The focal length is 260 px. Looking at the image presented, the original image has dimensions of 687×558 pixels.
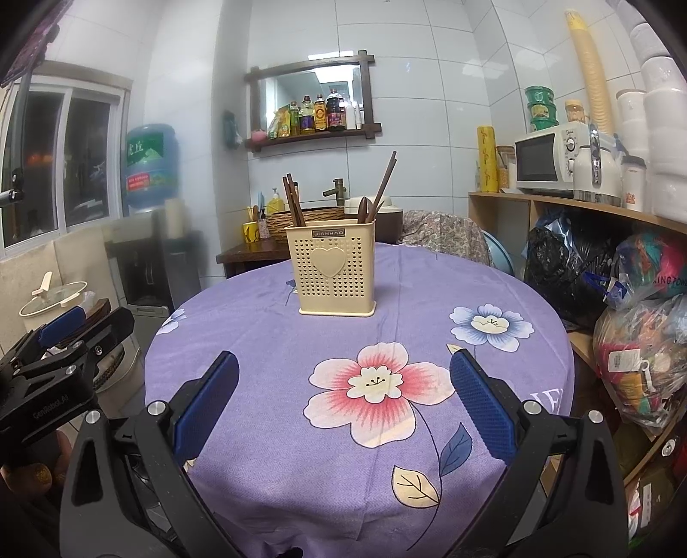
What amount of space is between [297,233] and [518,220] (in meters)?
1.237

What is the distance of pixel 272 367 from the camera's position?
1.044 ft

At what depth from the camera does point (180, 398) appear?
0.067 metres

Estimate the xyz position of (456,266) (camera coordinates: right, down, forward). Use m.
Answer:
(0.288, -0.027, 0.639)

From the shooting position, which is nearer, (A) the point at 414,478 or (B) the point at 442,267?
(A) the point at 414,478

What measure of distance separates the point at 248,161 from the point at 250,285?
1109 millimetres

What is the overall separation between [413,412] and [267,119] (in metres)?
1.621

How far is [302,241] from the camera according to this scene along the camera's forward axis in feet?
1.370

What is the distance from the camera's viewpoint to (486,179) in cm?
115.1

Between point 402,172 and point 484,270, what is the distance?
0.961m

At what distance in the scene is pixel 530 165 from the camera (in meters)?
0.828

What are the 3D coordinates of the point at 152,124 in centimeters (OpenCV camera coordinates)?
(-85.4, -67.8, 79.0)

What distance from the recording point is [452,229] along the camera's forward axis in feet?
3.244

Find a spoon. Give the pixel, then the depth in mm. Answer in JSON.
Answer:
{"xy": [364, 210], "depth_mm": 435}

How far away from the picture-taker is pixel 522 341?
309mm

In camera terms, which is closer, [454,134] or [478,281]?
[478,281]

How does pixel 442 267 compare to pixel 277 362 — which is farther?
pixel 442 267

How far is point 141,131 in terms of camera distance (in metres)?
0.761
